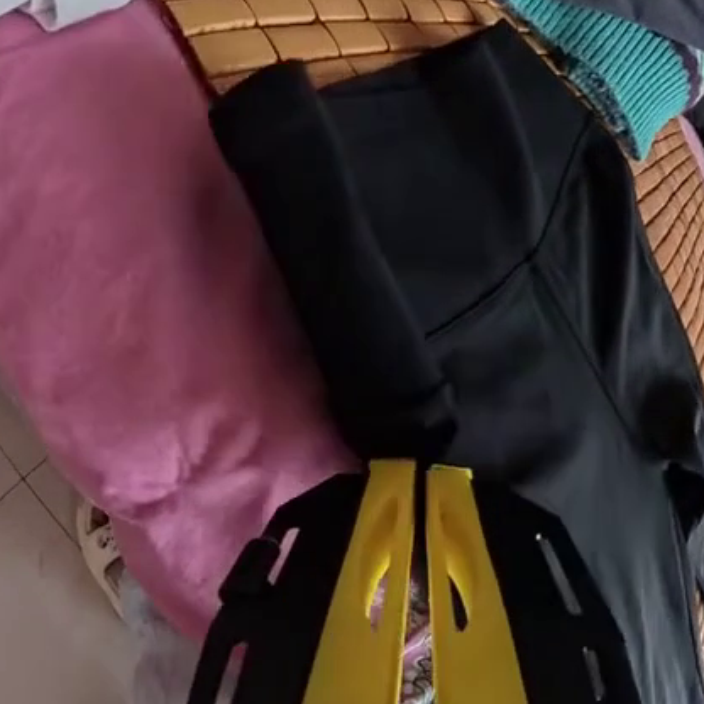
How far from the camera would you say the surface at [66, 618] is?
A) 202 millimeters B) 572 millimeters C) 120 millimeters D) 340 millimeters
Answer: B) 572 millimeters
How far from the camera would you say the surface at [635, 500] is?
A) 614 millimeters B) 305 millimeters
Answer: B) 305 millimeters
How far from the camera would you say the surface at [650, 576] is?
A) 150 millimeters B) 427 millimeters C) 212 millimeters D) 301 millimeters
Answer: D) 301 millimeters
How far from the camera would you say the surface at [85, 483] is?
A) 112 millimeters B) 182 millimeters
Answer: B) 182 millimeters
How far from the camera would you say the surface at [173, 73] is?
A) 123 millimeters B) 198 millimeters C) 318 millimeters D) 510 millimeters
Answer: B) 198 millimeters
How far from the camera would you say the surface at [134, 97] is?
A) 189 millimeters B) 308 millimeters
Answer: A) 189 millimeters
